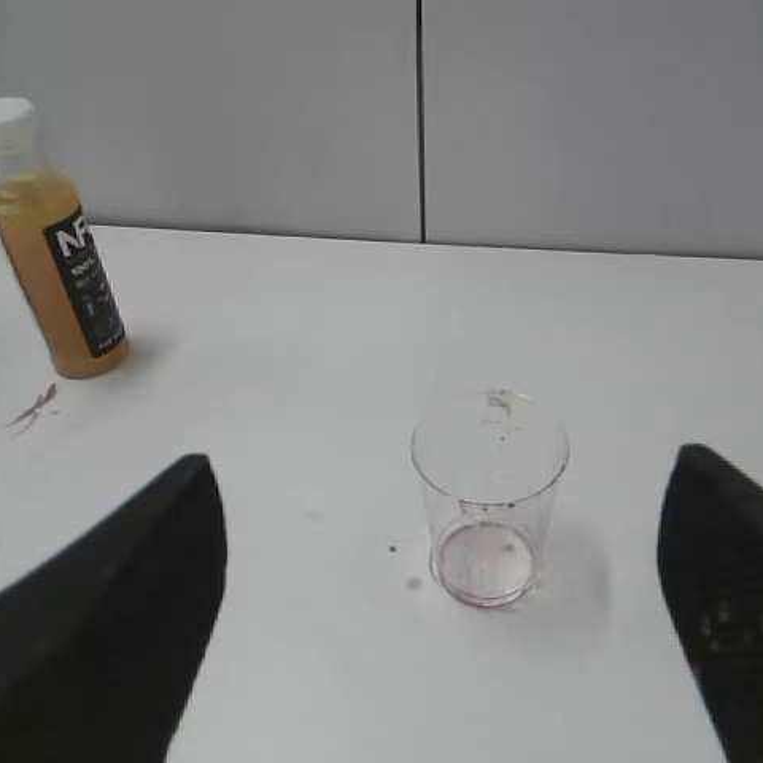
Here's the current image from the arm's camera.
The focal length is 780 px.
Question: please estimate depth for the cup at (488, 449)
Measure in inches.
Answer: The cup at (488, 449) has a depth from the camera of 15.9 inches.

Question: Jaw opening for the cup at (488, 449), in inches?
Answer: The estimated width of the cup at (488, 449) is 2.3 inches.

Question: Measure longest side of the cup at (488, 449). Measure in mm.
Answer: The estimated length of the cup at (488, 449) is 103 millimeters.

